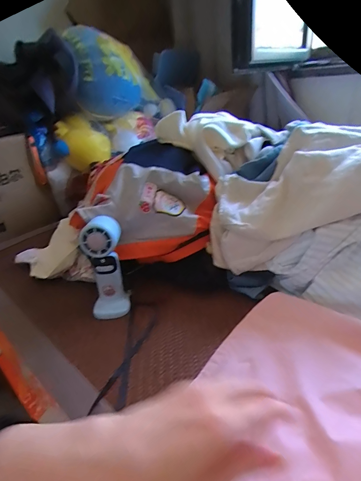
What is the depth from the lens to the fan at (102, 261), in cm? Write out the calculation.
Edge pixels: (97, 216), (110, 319)
Real span parallel to the image plane ≈ 18.5 cm
Span in the image = √((110 − 97)² + (319 − 216)²) = 104 px
Focal length ≈ 290 px
Depth = focal length × real span / span in the image = 290 × 18.5 / 104 = 51.6 cm
